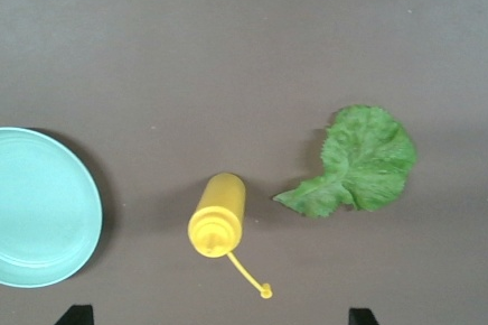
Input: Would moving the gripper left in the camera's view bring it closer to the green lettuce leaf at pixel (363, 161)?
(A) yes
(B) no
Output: (B)
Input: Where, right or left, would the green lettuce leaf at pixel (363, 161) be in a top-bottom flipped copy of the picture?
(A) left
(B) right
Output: (B)
